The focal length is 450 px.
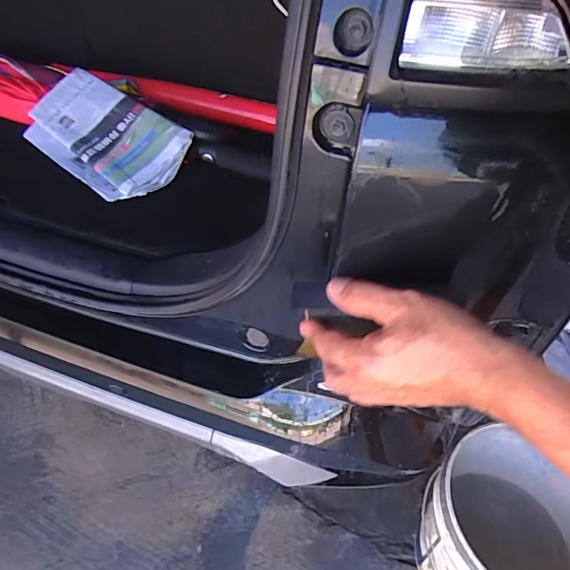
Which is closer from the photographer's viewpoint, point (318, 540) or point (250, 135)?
point (250, 135)

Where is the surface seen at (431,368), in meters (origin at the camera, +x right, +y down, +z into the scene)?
(0.095, 0.054, 0.289)

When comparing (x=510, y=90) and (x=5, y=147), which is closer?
(x=510, y=90)

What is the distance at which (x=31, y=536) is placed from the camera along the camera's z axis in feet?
3.43

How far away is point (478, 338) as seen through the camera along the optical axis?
0.28 m

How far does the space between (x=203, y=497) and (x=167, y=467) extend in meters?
0.12

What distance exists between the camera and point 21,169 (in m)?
0.72

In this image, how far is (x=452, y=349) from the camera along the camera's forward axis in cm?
28.3

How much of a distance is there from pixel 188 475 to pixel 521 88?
1.07 meters

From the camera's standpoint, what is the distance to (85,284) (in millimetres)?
586

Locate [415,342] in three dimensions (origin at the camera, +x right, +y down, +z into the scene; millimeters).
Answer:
(85, 37, 292)

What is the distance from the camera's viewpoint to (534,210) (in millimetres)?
301

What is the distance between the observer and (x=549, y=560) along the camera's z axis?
0.87 m

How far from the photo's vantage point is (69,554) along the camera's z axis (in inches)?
39.99

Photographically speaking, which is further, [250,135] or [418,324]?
[250,135]

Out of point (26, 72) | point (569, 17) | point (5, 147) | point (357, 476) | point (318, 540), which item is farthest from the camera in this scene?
point (318, 540)

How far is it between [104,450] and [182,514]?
0.882 feet

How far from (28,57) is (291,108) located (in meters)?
0.94

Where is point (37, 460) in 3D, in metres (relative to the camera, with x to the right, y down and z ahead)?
(-0.634, 0.450, 1.148)

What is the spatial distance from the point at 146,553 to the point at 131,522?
7.6 cm

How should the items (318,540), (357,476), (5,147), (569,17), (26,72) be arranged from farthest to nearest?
1. (318,540)
2. (26,72)
3. (5,147)
4. (357,476)
5. (569,17)

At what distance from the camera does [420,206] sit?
1.189 feet

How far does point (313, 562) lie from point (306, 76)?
0.99m
